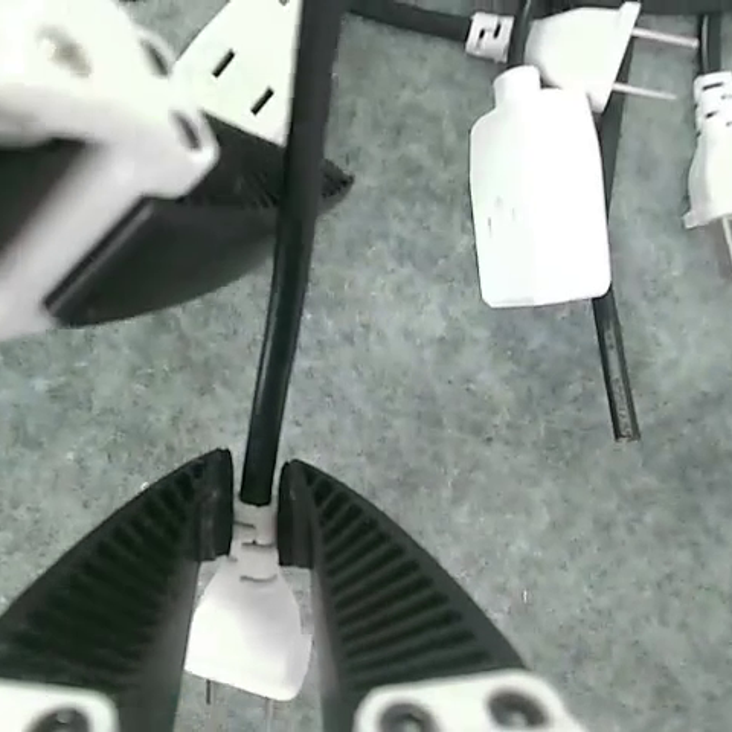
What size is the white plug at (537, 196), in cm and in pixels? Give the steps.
True span ≈ 5.9 cm
Edge pixels: (526, 66), (547, 304)
Span in the image = sqrt((547 - 526)^2 + (304 - 66)^2) = 239 px
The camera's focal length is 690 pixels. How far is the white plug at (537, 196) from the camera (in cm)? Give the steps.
Distance = focal length * true span / span in the image = 690 * 5.9 / 239 = 17.0 cm
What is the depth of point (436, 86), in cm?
18.7
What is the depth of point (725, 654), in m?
0.21
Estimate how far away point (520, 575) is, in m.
0.21
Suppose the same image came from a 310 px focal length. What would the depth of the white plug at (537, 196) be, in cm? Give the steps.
Distance = focal length * true span / span in the image = 310 * 5.9 / 239 = 7.7 cm
